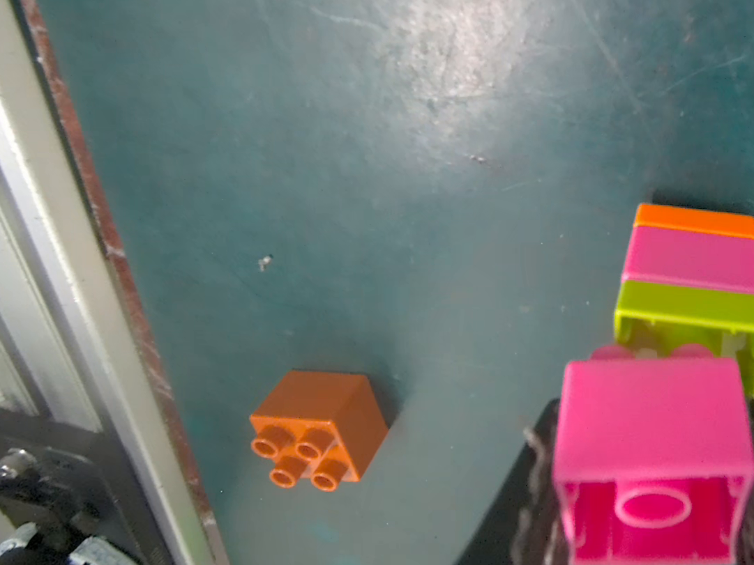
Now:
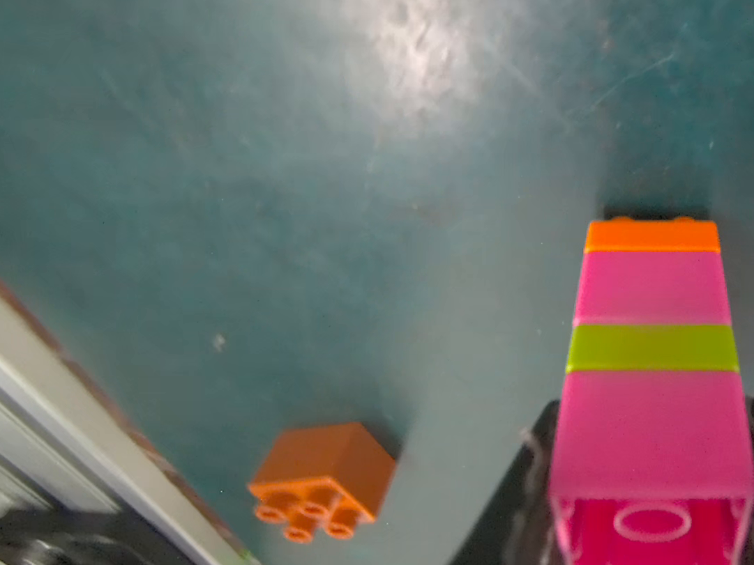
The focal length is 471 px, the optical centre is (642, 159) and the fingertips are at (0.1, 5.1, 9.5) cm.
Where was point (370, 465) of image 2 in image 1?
[368, 421]
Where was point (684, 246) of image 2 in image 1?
[726, 232]
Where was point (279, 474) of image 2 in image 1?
[281, 410]
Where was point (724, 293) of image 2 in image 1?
out of view
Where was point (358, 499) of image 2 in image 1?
[349, 453]
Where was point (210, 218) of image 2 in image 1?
[299, 136]
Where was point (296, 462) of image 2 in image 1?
[300, 401]
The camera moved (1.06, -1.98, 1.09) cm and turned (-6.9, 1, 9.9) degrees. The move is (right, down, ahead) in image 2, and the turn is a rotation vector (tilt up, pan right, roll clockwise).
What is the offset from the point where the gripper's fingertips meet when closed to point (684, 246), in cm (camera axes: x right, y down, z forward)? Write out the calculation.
Same point in image 1: (726, 232)
Lens distortion: small
Corrected for the turn = (726, 232) rotated by (6.9, -1, -9.9) degrees = (723, 160)
Disparity in y = 160 - 246 = -86 px
Pixels from centre = 160 - 159 = 1 px
Depth = (focal length · move down - pixels from centre · move ahead) / disparity = (471 · (-1.98) - 1 · 1.09) / (-86) = (-932.58 - 1.09) / (-86) = -933.67 / (-86) = 10.9 cm
Right of the camera = (x - centre x) · depth / focal length = (684 - 642) · 10.9 / 471 = 1.0 cm
Down from the camera = (y - centre y) · depth / focal length = (246 - 159) · 10.9 / 471 = 2.0 cm
Offset = (right, down, depth) - fingertips = (1.0, 2.0, 10.9) - (0.1, 5.1, 9.5) = (0.9, -3.1, 1.4) cm
Is that point where the fingertips would close? no
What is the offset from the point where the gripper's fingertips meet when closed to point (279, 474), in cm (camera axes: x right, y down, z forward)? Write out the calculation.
Same point in image 1: (281, 410)
Lens distortion: small
Corrected for the turn = (281, 410) rotated by (6.9, -1, -9.9) degrees = (332, 399)
Disparity in y = 399 - 474 = -75 px
Pixels from centre = 399 - 159 = 240 px
Depth = (focal length · move down - pixels from centre · move ahead) / disparity = (471 · (-1.98) - 240 · 1.09) / (-75) = (-932.58 - 261.6) / (-75) = -1194.18 / (-75) = 15.9 cm
Right of the camera ≈ -12.3 cm
Down from the camera ≈ 9.9 cm
Offset = (right, down, depth) - fingertips = (-12.3, 9.9, 15.9) - (0.1, 5.1, 9.5) = (-12.4, 4.8, 6.4) cm
Is that point where the fingertips would close? no
